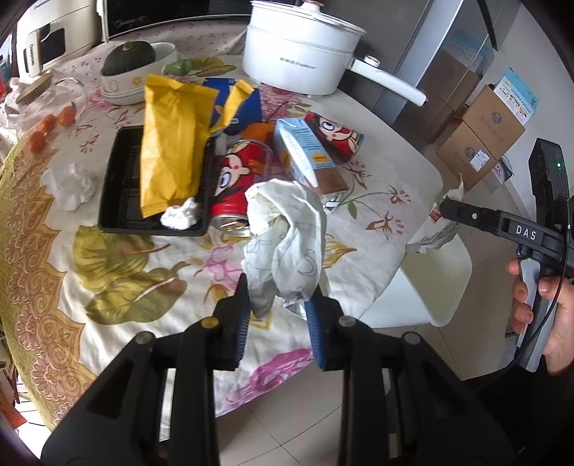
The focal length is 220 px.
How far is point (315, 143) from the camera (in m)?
0.230
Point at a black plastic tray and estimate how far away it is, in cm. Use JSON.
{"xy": [120, 214], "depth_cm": 18.2}
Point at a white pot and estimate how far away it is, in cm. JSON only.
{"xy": [297, 49], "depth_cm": 28.1}
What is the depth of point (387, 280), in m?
0.219
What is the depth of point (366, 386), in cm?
4.5
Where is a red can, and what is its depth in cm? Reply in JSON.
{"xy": [246, 164], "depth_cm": 19.4}
